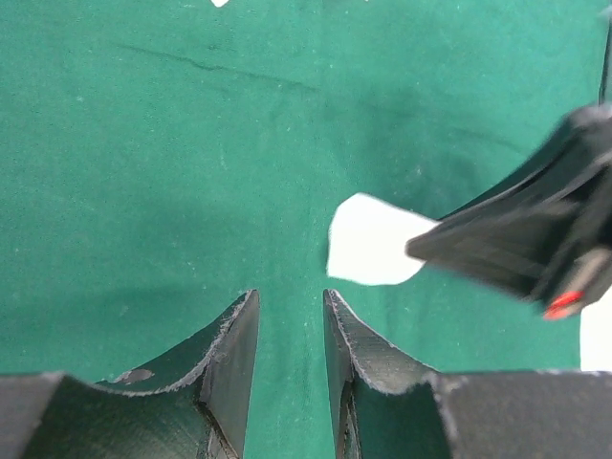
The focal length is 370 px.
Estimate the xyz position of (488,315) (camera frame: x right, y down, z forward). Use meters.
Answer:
(0.164, 0.077, 0.346)

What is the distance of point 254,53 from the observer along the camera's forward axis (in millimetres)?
214

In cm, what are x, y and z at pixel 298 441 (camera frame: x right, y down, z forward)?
(-0.9, 13.9, 24.7)

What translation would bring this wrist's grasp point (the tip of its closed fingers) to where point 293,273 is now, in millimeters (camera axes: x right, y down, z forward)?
(-4, 1, 89)

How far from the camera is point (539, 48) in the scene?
0.36m

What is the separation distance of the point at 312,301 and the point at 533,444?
21.8 cm

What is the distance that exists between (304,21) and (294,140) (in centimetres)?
7.4

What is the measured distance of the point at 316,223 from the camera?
0.24 m

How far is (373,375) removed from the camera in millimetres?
68

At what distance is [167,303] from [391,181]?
17.2 cm

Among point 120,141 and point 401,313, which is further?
point 401,313

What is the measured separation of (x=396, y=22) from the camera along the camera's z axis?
0.27m

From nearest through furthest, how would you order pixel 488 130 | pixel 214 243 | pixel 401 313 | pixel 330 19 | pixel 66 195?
pixel 66 195
pixel 214 243
pixel 330 19
pixel 401 313
pixel 488 130

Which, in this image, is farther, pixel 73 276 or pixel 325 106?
pixel 325 106

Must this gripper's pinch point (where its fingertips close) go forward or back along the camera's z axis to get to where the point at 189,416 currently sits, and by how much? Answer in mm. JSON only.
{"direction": "back", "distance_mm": 92}

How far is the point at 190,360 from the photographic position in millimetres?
80

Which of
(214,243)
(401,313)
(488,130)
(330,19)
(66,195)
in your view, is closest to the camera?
(66,195)

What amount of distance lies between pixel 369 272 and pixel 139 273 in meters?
0.15

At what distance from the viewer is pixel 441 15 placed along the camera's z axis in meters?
0.29

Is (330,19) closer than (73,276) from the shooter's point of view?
No

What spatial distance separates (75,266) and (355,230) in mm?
163

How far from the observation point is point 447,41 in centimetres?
29.4

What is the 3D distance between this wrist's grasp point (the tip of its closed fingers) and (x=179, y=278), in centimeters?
8.3

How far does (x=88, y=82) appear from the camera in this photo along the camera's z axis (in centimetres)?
17.3

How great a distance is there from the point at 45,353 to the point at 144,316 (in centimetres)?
4.5

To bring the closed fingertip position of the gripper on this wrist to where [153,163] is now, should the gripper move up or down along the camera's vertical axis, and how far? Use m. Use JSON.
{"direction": "up", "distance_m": 0.060}

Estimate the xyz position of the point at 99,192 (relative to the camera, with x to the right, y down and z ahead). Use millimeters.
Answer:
(-103, -19, 179)
